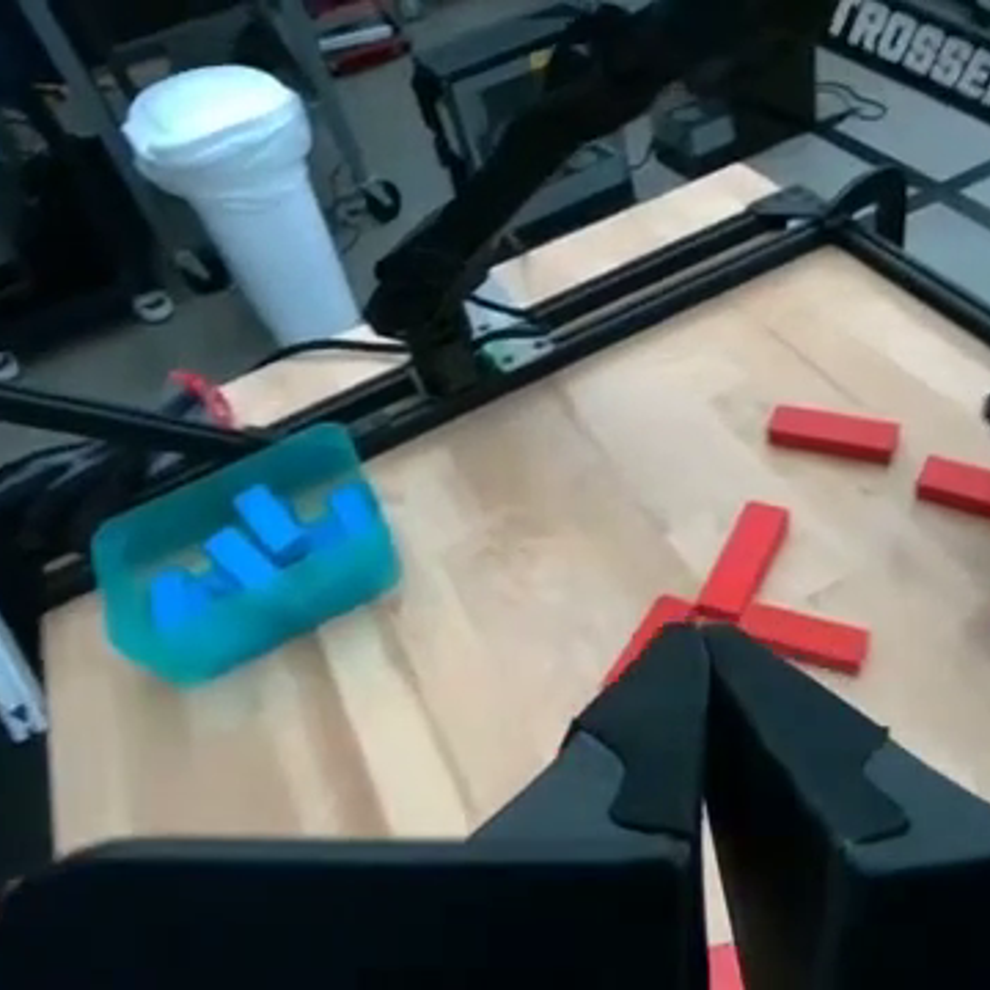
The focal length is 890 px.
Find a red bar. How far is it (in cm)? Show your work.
Pixel: (829, 644)
Edges: (739, 622), (865, 653)
Size in pixels = sqrt((865 - 739)^2 + (653 - 622)^2) = 130 px
Actual size: about 7.5 cm
Depth = focal length * actual size / size in pixels = 890 * 7.5 / 130 = 51.3 cm
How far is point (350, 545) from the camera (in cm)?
58.0
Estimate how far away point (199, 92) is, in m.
2.006
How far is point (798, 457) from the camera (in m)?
0.640
